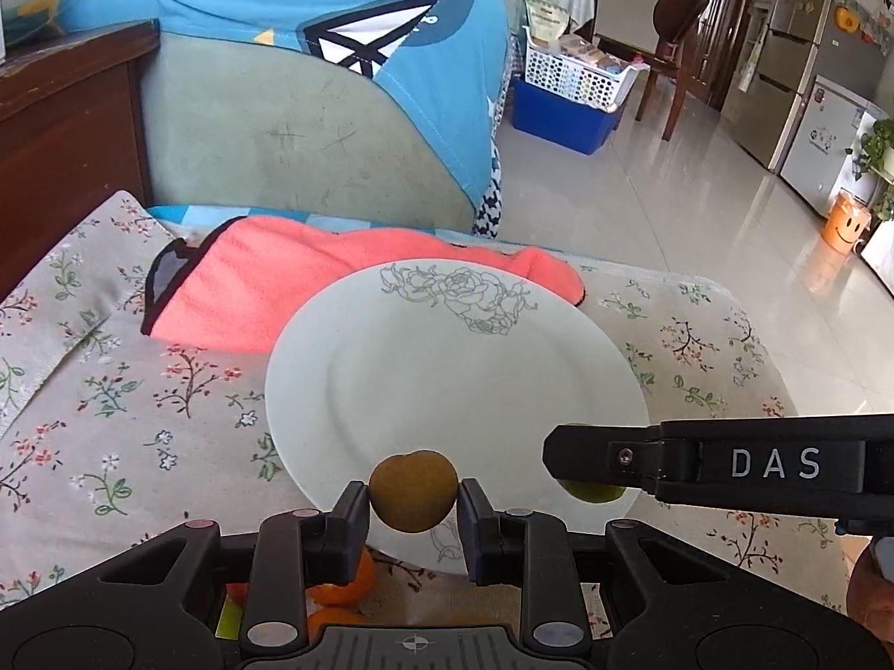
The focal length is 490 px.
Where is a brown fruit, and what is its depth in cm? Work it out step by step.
Pixel: (410, 487)
Edges: (413, 453), (413, 532)
Size in pixels = 532 - 453 = 79 px
Physical size ≈ 2.5 cm
Depth = focal length · physical size / size in pixels = 490 · 2.5 / 79 = 15.5 cm
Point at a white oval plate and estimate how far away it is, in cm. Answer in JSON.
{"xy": [461, 360], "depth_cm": 27.8}
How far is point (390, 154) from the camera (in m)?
0.372
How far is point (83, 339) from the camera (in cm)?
27.2
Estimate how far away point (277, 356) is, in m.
0.246
